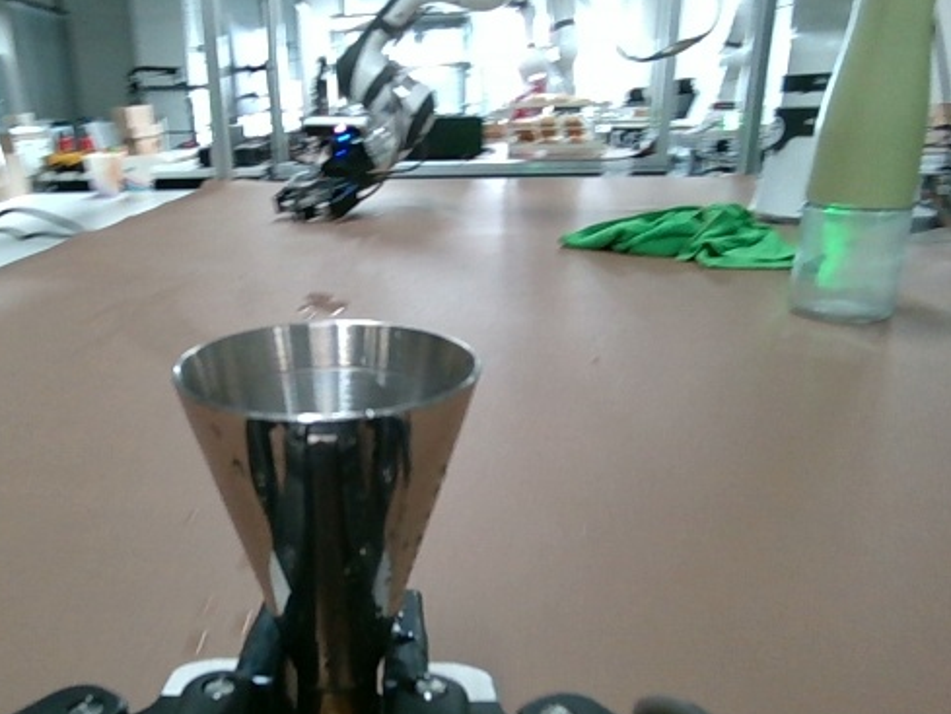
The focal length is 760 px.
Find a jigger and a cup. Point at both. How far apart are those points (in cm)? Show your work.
Jigger: pixel (325, 423), depth ≈ 10.0 cm
Cup: pixel (852, 249), depth ≈ 54.8 cm
Offset in the image plane ≈ 36.1 cm
Depth offset = 54.8 - 10.0 = 44.8 cm
Distance = sqrt(offset in the image plane^2 + depth offset^2) = sqrt(36.1^2 + 44.8^2) = 57.5 cm
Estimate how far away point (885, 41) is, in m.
0.510
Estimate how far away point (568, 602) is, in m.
0.253
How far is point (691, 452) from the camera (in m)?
0.360
